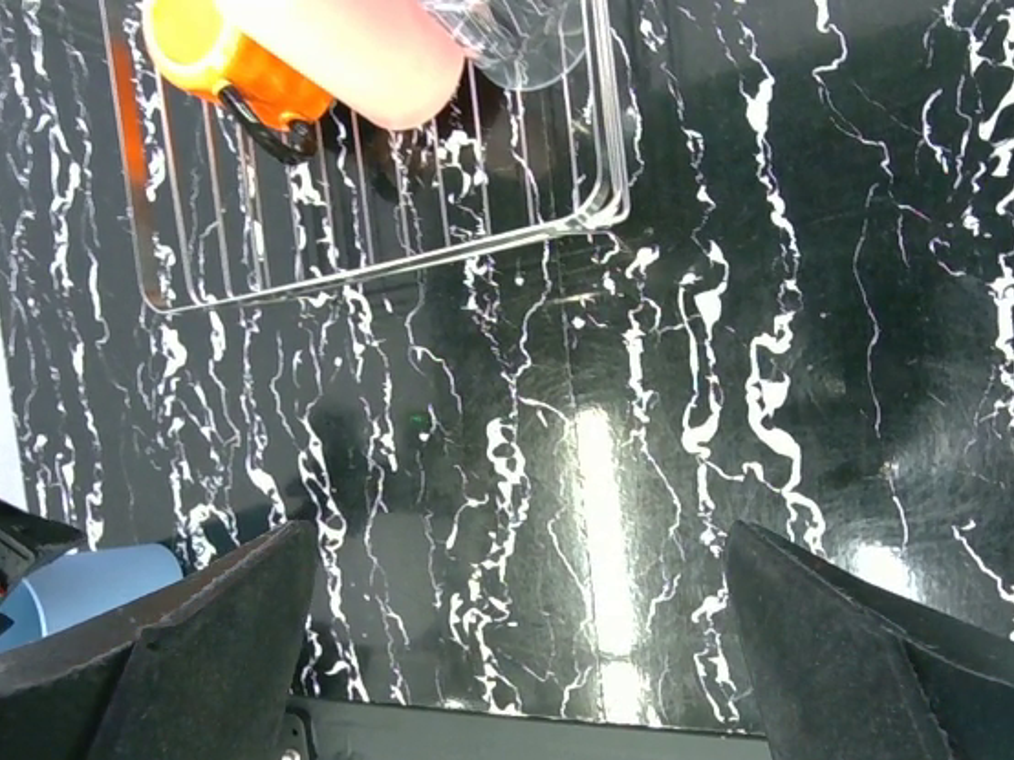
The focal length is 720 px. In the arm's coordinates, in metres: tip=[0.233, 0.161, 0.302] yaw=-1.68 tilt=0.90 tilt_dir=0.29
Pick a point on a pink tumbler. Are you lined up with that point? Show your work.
Pink tumbler: pixel (383, 55)
Where the gripper would land if lowered vertically: (751, 451)
Gap right in the picture ≈ -0.177 m
Gap up in the picture ≈ 0.217 m
Picture right, in the arm's axes = (cos(yaw), sin(yaw)) = (cos(-1.68), sin(-1.68)) = (-0.109, -0.994)
Picture up, in the arm's axes = (-sin(yaw), cos(yaw)) = (0.994, -0.109)
Move = gap right * picture right + gap up * picture up = -0.177 * (-0.109, -0.994) + 0.217 * (0.994, -0.109) = (0.235, 0.152) m
New position = tip + move = (0.233, 0.161) + (0.235, 0.152) = (0.468, 0.313) m
Length of the move = sqrt(0.235^2 + 0.152^2) = 0.280 m
Lined up (within 0.02 m)? 0.280 >= 0.02, so no
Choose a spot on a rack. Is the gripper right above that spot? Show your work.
Rack: pixel (513, 169)
Where the gripper would land if lowered vertically: (751, 451)
Gap right in the picture ≈ -0.146 m
Gap up in the picture ≈ 0.177 m
Picture right, in the arm's axes = (cos(yaw), sin(yaw)) = (cos(-1.68), sin(-1.68)) = (-0.109, -0.994)
Picture up, in the arm's axes = (-sin(yaw), cos(yaw)) = (0.994, -0.109)
Move = gap right * picture right + gap up * picture up = -0.146 * (-0.109, -0.994) + 0.177 * (0.994, -0.109) = (0.192, 0.126) m
New position = tip + move = (0.233, 0.161) + (0.192, 0.126) = (0.425, 0.287) m
Length of the move = sqrt(0.192^2 + 0.126^2) = 0.230 m
Lined up (within 0.02 m)? 0.230 >= 0.02, so no
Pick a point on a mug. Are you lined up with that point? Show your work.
Mug: pixel (204, 55)
Where the gripper would land if lowered vertically: (751, 451)
Gap right in the picture ≈ -0.281 m
Gap up in the picture ≈ 0.228 m
Picture right, in the arm's axes = (cos(yaw), sin(yaw)) = (cos(-1.68), sin(-1.68)) = (-0.109, -0.994)
Picture up, in the arm's axes = (-sin(yaw), cos(yaw)) = (0.994, -0.109)
Move = gap right * picture right + gap up * picture up = -0.281 * (-0.109, -0.994) + 0.228 * (0.994, -0.109) = (0.257, 0.254) m
New position = tip + move = (0.233, 0.161) + (0.257, 0.254) = (0.490, 0.415) m
Length of the move = sqrt(0.257^2 + 0.254^2) = 0.361 m
Lined up (within 0.02 m)? 0.361 >= 0.02, so no
